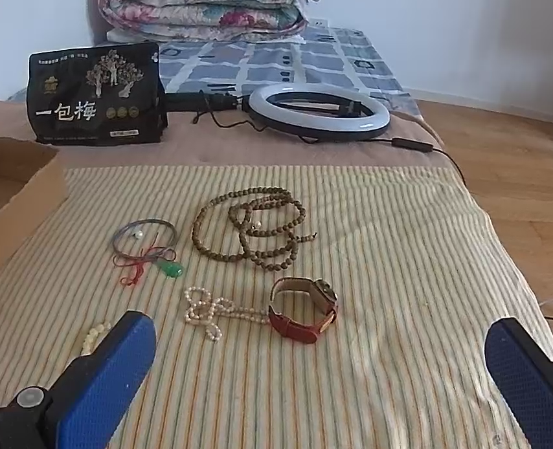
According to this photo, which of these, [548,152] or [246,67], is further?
[548,152]

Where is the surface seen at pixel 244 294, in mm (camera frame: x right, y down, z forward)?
(-30, 64, 362)

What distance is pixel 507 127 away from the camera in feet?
5.35

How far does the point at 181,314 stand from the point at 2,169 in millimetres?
376

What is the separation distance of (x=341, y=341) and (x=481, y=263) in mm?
196

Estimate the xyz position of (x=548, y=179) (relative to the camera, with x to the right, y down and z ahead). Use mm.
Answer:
(1019, -158, 1248)

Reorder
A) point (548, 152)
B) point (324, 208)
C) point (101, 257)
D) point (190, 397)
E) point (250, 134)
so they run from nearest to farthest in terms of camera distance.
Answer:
point (190, 397) → point (101, 257) → point (324, 208) → point (250, 134) → point (548, 152)

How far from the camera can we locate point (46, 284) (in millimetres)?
348

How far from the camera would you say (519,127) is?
64.53 inches

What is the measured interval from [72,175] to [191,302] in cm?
29.3

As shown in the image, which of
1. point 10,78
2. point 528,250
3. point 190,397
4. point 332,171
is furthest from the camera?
point 528,250

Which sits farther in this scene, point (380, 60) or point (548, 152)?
point (548, 152)

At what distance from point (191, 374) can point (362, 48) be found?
4.154 ft

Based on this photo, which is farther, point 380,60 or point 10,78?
point 380,60

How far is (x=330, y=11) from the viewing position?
156.4cm

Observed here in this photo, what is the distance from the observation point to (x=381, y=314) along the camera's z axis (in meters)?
0.35

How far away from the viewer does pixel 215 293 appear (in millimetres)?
361

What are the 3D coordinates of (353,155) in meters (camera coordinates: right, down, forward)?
(0.116, -0.103, 0.587)

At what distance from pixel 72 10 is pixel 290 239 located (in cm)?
113.7

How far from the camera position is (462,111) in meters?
1.73

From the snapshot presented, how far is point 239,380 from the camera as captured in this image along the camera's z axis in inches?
11.48

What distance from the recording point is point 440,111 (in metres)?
1.69

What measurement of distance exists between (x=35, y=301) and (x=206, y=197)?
235 mm
